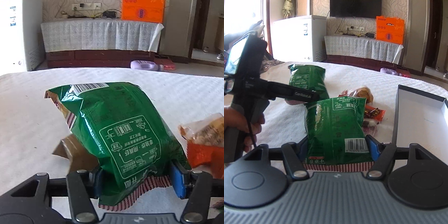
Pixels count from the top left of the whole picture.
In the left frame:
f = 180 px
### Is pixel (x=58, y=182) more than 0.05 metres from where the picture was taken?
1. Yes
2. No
1

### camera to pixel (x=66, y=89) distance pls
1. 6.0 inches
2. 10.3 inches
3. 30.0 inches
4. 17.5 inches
1

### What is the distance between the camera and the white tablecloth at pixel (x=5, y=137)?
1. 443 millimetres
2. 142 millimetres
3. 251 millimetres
3

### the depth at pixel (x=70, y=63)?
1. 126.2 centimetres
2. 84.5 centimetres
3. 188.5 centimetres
3

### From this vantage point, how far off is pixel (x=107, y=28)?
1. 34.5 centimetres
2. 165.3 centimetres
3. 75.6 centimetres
2

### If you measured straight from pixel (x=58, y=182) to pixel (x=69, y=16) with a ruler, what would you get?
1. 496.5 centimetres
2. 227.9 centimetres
2

